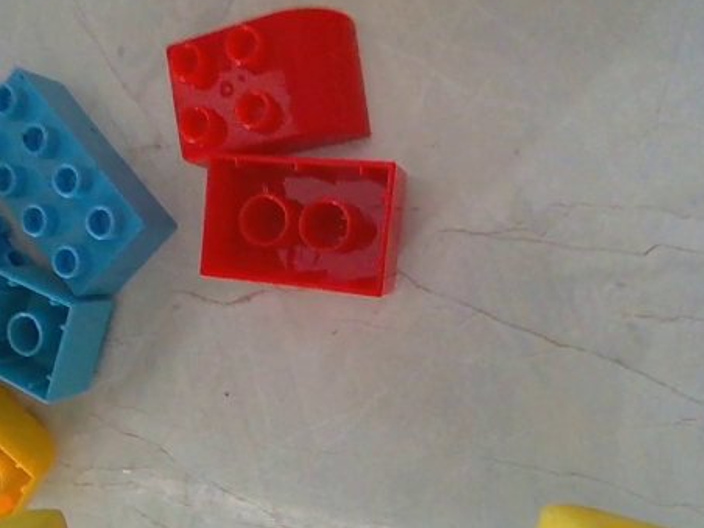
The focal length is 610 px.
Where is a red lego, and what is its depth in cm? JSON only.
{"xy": [268, 84], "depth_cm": 15.3}
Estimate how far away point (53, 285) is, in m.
0.182
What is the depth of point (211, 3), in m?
0.176
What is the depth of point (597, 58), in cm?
14.6
